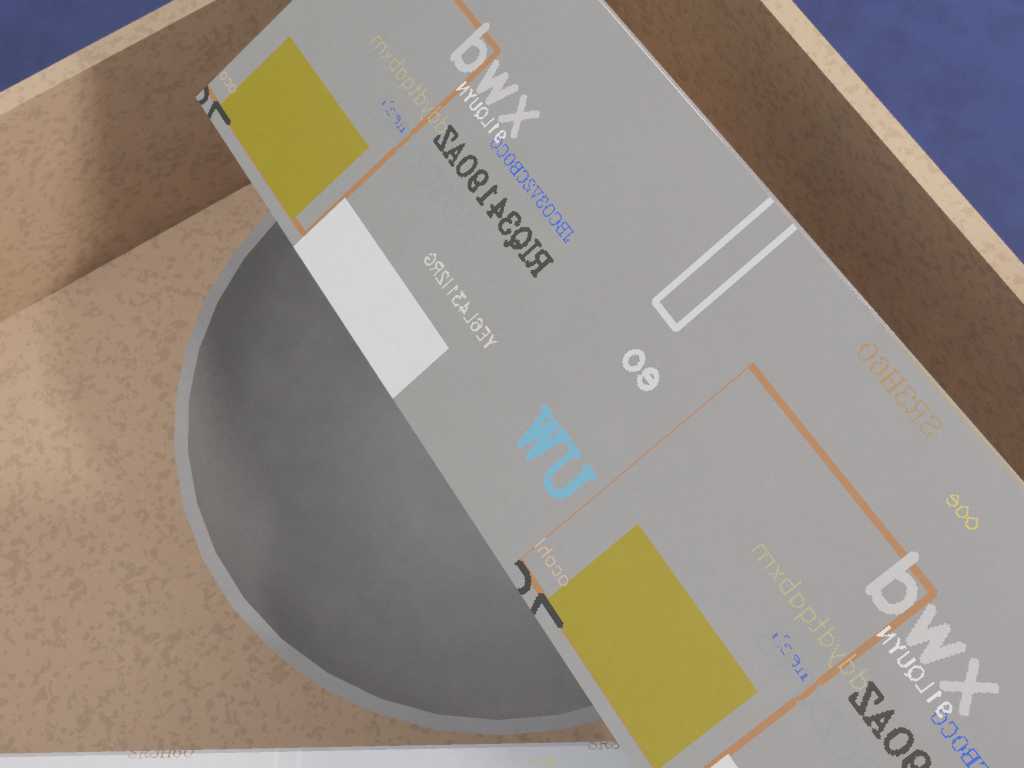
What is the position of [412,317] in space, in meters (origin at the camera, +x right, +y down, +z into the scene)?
(-0.017, -0.011, 0.252)

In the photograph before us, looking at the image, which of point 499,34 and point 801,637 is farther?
point 499,34

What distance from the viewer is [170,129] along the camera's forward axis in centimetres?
37.0

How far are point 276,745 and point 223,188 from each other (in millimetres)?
148

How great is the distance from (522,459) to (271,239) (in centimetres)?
13.3

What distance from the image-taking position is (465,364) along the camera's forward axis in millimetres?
245

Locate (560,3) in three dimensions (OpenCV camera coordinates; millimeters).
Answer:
(8, -64, 252)

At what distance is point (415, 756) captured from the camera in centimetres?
27.0

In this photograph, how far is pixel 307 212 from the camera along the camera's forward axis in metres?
0.266

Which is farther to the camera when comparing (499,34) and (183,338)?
(183,338)

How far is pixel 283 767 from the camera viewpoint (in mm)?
271

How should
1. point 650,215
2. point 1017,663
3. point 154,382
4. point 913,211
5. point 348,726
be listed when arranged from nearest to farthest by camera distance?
point 1017,663
point 650,215
point 913,211
point 348,726
point 154,382

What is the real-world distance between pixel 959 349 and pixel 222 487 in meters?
0.167

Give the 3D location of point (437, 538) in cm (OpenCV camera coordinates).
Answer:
(-1.8, 3.7, 35.9)

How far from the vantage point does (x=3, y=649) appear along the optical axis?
360 millimetres

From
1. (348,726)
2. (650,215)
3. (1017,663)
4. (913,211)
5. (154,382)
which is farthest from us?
(154,382)

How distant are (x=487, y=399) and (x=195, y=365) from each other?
11.3 centimetres

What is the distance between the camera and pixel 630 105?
0.242m

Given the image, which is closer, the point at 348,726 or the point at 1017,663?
the point at 1017,663

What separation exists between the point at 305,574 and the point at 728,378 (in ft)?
0.481

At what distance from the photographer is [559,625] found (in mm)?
228

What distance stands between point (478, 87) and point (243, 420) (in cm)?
12.3

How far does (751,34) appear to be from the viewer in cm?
34.5
